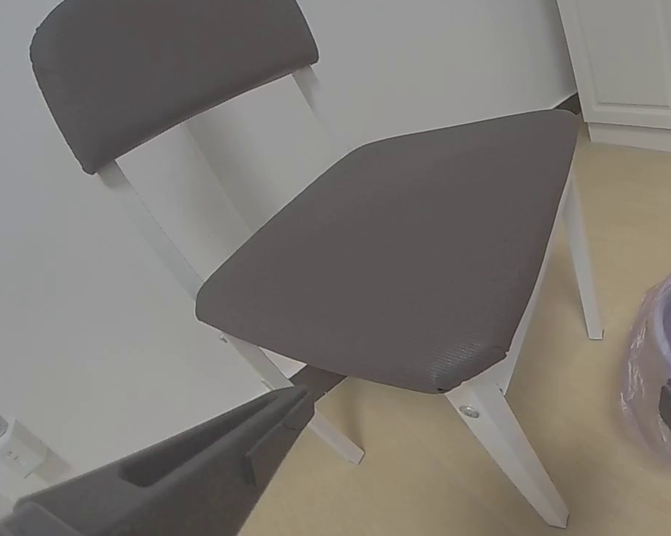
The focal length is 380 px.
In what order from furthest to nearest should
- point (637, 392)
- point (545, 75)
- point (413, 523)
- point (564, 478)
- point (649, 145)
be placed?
point (545, 75), point (649, 145), point (413, 523), point (564, 478), point (637, 392)

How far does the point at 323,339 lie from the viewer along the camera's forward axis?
28.1cm

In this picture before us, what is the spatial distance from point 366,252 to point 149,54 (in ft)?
1.142

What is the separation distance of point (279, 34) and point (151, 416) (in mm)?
719

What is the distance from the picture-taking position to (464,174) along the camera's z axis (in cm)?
36.3

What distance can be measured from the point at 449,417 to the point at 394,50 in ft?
2.975

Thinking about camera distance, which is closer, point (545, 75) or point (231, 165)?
point (231, 165)

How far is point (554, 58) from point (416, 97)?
0.665m

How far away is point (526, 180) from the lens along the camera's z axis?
0.296 m

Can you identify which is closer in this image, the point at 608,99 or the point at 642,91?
the point at 642,91

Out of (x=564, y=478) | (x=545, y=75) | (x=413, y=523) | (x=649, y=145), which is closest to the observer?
(x=564, y=478)

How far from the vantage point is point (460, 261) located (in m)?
0.264

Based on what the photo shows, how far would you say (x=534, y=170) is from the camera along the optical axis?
303 mm

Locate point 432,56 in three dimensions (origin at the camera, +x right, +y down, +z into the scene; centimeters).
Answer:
(24.9, -61.1, 97.4)

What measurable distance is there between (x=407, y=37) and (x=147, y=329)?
3.054 feet

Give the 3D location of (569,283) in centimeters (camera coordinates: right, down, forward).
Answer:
(48.2, 4.8, 70.2)

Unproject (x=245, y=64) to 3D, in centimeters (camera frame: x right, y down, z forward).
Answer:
(-13.7, -26.5, 48.8)

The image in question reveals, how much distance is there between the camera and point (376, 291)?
0.290 m

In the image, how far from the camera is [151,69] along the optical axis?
0.415 m

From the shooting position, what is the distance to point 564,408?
527mm

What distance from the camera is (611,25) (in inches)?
27.96

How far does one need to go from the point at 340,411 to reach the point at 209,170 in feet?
1.943

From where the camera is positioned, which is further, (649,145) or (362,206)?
(649,145)
